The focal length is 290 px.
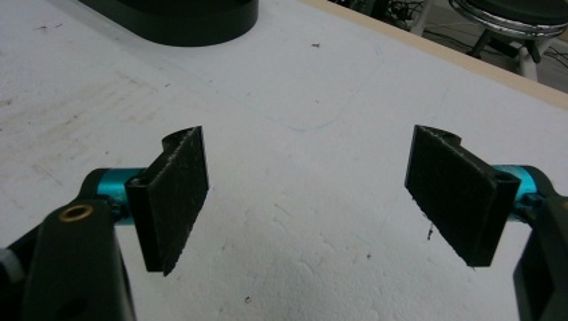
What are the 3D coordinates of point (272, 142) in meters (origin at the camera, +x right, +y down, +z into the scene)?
(-0.008, -0.013, 0.222)

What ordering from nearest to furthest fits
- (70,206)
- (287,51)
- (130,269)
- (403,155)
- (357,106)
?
(70,206) < (130,269) < (403,155) < (357,106) < (287,51)

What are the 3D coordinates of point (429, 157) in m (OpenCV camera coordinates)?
(0.050, -0.001, 0.099)

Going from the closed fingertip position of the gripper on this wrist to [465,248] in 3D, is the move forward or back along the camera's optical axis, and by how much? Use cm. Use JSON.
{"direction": "back", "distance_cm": 3.0}

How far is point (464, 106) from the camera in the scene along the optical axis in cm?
27.2

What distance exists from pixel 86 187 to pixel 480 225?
10.8cm

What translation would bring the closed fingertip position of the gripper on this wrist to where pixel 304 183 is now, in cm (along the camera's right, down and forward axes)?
(0.6, 1.0, 8.8)

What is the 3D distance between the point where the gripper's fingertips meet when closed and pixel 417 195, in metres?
0.042

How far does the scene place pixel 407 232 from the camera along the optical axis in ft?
0.607

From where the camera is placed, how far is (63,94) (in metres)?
0.234

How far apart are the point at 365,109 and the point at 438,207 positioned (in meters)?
0.174

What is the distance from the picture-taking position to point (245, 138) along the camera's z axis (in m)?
0.222

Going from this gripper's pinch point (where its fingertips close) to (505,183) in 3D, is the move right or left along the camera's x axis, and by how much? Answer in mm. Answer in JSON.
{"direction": "right", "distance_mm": 46}

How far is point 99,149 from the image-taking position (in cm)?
20.3

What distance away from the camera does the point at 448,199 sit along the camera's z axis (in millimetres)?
89

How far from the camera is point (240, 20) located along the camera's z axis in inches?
11.75

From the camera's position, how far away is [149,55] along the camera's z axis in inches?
10.87

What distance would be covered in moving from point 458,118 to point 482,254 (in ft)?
0.713

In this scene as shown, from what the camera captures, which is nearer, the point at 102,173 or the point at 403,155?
the point at 102,173

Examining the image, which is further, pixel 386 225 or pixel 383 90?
pixel 383 90

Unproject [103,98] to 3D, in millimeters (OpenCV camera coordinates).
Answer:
(-146, -50, 235)

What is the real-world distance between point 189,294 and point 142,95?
0.550 ft

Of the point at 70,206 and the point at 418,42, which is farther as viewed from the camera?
the point at 418,42

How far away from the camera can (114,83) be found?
0.247 metres

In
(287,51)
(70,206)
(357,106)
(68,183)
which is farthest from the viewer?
(287,51)

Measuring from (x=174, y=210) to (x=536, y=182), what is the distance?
10.3cm

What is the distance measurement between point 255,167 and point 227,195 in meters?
0.029
